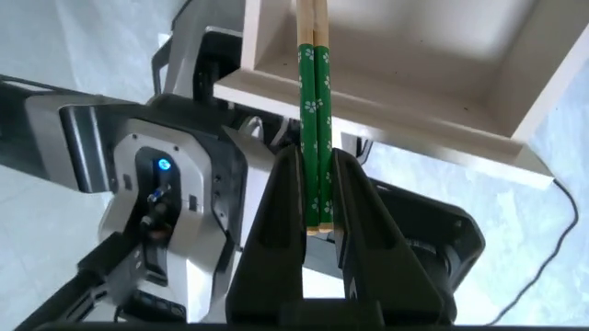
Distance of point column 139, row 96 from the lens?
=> around 1.127m
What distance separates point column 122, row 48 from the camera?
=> around 1.014m
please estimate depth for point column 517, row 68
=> around 0.369m
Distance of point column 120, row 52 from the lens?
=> around 1.027m
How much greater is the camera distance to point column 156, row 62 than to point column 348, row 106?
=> around 0.393m
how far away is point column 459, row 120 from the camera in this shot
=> around 0.364m
